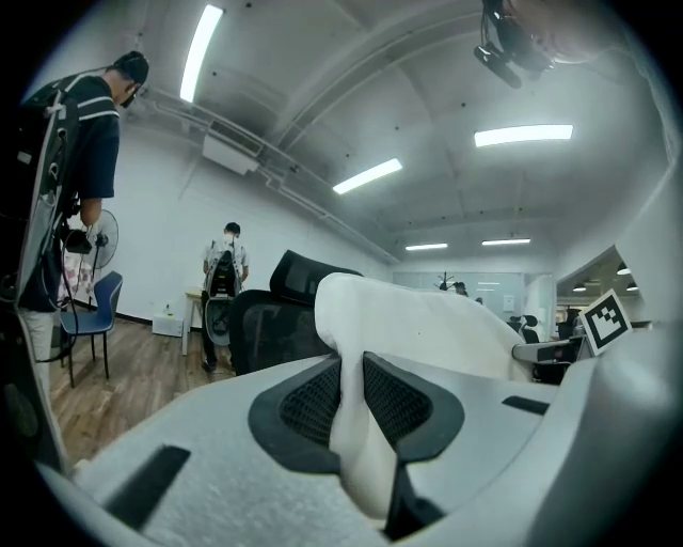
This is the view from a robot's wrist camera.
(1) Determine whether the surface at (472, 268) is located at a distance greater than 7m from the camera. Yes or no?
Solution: No.
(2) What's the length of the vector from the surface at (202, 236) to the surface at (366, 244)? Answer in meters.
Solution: 3.91m.
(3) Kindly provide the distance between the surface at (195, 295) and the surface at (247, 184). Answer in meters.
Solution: 2.24m.
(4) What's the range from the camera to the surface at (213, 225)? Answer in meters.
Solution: 2.21m.
